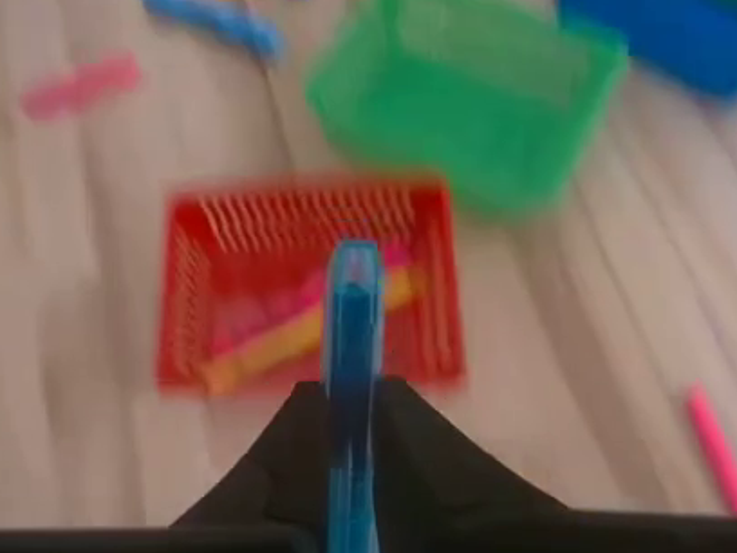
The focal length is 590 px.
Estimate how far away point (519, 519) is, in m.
0.06
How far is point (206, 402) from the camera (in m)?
0.34
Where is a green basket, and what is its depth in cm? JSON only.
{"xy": [457, 87], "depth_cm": 38.6}
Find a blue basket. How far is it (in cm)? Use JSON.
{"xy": [721, 29], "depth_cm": 32.2}
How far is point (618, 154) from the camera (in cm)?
36.2
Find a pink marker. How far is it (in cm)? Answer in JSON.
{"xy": [714, 443], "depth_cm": 30.1}
